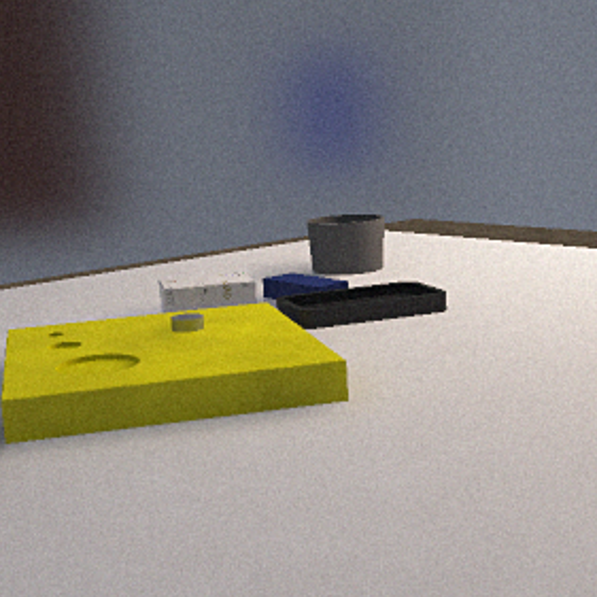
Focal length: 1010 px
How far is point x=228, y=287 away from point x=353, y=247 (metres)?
0.178
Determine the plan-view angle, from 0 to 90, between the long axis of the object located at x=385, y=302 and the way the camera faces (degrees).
71
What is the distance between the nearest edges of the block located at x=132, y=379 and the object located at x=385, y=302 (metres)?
0.022
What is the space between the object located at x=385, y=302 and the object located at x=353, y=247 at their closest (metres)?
0.123
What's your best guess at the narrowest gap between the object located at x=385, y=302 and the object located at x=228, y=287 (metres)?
0.020
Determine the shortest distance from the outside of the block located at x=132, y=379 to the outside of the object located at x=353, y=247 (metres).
0.222
